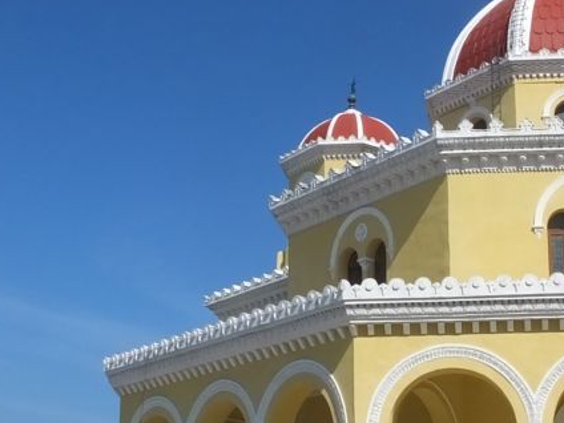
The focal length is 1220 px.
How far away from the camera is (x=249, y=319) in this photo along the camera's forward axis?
73.6 ft

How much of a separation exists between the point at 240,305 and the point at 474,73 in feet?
28.9

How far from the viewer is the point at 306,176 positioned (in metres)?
33.1

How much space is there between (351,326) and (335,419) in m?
1.61

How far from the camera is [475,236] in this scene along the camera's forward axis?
22.2 m

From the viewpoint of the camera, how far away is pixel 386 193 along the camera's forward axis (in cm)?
2404

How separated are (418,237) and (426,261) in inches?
21.1

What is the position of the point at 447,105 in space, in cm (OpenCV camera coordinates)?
(368, -235, 2699)

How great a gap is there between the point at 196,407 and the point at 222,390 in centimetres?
99

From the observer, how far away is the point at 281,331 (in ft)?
70.8

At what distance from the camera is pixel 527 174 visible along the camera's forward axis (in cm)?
2240

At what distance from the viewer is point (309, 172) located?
33.3 metres

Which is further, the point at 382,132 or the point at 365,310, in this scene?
the point at 382,132

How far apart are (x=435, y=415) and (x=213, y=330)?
4.62 m

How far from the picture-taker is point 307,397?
22315 mm

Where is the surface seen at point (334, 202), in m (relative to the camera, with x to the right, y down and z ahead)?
(1.10, -0.18, 25.48)

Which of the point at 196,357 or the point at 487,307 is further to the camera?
the point at 196,357

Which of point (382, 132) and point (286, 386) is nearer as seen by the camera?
point (286, 386)

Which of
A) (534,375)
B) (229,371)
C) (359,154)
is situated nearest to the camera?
(534,375)

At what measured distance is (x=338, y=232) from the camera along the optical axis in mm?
25375

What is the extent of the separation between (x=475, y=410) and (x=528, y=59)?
303 inches

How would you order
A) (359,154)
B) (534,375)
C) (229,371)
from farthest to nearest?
(359,154) → (229,371) → (534,375)

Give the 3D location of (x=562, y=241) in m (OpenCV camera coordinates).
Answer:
(5.18, 0.55, 22.27)
